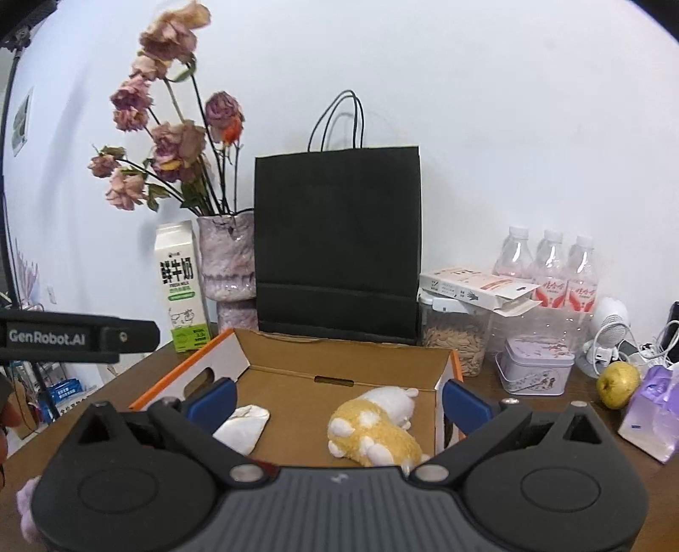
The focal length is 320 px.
Operator: what depth is the surface at x=212, y=300 at
(1) 166 mm
(2) 309 mm
(3) 1072 mm
(4) 576 mm
Robot: 4
Operator: From this vantage point, how far off is the surface at x=118, y=291?
(1) 1573 mm
(2) 2984 mm
(3) 830 mm
Robot: 3
Operator: What depth does the camera see the surface at x=311, y=212 at?
(1) 287 mm
(2) 676 mm
(3) 1036 mm
(4) 440 mm
Robot: 4
Operator: The surface at x=377, y=160 — depth?
(1) 381 mm
(2) 210 mm
(3) 690 mm
(4) 116 mm
Robot: 1
Operator: Camera-to-surface at x=231, y=400 range?
(1) 186 mm
(2) 126 mm
Robot: 2
Operator: I'd like the distance from the camera to the surface at x=508, y=311.
(1) 1219 mm
(2) 363 mm
(3) 665 mm
Robot: 2
Operator: Estimate how far from the lens the surface at x=267, y=197 is.
(1) 147 mm
(2) 454 mm
(3) 258 mm
(4) 797 mm
Robot: 2
